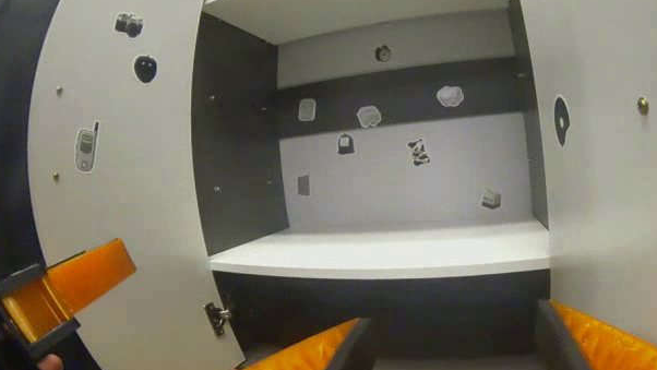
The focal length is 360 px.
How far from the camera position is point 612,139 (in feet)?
0.463

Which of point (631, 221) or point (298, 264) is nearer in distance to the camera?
point (631, 221)

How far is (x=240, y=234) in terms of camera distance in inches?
24.29

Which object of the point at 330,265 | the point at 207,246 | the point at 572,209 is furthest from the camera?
the point at 207,246

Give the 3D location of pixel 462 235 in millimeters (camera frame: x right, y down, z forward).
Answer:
(205, 92, 511)

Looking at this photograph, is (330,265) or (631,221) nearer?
(631,221)

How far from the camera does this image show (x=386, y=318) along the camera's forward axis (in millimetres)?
658

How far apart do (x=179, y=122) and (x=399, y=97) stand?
0.423 meters

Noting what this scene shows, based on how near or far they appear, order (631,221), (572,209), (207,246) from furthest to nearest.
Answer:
(207,246), (572,209), (631,221)

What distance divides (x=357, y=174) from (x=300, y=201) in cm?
15.2

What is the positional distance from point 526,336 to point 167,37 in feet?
2.561

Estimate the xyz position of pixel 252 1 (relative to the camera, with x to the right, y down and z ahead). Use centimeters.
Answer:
(-15.0, -32.9, 49.8)

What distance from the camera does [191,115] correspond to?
0.507 meters

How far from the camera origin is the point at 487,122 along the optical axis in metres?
0.609

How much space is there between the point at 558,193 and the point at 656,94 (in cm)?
21.0

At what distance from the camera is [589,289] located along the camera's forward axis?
19.1 centimetres

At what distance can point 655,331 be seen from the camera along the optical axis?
0.093 metres

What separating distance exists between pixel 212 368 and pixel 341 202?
46.3cm

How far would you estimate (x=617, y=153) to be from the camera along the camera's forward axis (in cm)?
13.8

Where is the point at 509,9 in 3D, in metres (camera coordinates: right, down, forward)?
(0.308, -0.374, 0.503)

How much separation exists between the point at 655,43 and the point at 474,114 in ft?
1.859

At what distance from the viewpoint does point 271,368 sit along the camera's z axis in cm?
11.1

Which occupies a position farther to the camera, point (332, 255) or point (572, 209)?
point (332, 255)
